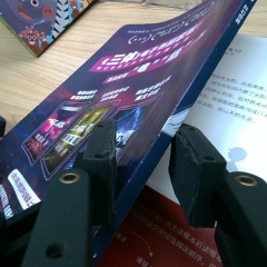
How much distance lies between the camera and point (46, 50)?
310mm

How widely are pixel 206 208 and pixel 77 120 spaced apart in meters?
0.133

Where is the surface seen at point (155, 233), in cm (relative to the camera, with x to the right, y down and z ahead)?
(1.0, 4.8, 11.5)

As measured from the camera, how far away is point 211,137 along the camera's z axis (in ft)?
0.459

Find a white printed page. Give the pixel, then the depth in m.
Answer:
(266, 111), 0.141 m

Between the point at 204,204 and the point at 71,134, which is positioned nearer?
the point at 204,204

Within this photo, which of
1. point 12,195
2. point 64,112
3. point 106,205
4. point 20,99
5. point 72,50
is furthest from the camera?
point 72,50

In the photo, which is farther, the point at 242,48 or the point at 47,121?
the point at 47,121

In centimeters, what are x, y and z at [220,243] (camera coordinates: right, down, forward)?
(2.5, 3.1, 7.0)

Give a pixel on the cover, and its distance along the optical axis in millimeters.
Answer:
(123, 71), 202 millimeters

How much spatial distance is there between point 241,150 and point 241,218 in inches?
3.10

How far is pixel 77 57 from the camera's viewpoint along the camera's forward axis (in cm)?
28.5

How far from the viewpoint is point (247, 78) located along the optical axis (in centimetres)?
15.8

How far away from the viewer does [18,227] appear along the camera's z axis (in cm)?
6.5

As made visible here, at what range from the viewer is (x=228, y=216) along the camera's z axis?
6.9 centimetres

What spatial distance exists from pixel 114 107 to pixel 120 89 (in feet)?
0.065

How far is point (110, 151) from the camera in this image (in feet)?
0.262

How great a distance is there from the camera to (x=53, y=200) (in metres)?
0.061

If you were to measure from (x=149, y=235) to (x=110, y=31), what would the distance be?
0.259 metres
